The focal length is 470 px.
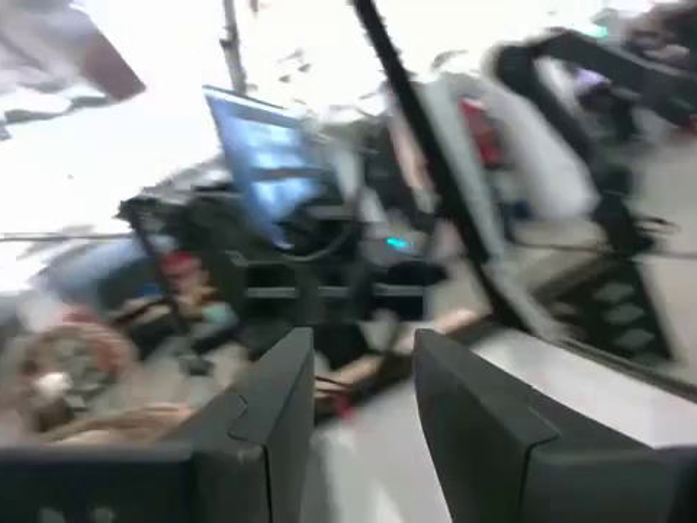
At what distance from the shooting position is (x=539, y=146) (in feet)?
13.583

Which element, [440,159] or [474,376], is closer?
[474,376]

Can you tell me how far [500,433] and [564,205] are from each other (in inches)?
181.41

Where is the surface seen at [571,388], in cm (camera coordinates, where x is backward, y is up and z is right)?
(-52.4, -13.9, 24.3)

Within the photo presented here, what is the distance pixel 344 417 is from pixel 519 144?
4.017 metres

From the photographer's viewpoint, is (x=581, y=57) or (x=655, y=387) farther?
(x=581, y=57)

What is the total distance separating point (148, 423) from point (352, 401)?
32.6 cm

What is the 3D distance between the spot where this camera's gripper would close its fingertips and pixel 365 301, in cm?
38.1

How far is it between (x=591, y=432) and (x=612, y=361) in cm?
55.3

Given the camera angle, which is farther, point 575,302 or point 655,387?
point 575,302

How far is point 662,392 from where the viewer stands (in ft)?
1.488

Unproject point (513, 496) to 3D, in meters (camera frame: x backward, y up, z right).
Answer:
(-0.063, -0.031, 0.022)

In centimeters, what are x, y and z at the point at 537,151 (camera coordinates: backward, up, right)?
(-416.7, 95.1, 163.6)

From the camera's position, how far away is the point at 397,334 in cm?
73.2

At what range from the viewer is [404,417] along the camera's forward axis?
0.619 m

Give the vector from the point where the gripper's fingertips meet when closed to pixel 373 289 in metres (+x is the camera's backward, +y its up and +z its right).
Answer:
(-0.387, -0.010, 0.022)

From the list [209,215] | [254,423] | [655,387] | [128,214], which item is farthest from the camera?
[128,214]

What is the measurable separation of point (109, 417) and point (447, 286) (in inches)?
32.19

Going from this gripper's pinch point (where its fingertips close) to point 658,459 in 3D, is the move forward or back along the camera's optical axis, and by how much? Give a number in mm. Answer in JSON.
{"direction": "back", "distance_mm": 70}

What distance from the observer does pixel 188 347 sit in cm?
114.1

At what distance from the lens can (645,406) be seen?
1.476 ft

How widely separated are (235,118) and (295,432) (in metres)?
1.109

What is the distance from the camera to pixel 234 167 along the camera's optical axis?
1016mm

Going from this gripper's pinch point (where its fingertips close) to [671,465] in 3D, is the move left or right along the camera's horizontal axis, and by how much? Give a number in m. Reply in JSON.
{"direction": "right", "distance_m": 0.022}

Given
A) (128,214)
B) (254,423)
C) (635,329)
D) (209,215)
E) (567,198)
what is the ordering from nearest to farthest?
(254,423)
(209,215)
(635,329)
(128,214)
(567,198)

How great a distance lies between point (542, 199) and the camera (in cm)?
431.4

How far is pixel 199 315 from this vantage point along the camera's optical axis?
1196 millimetres
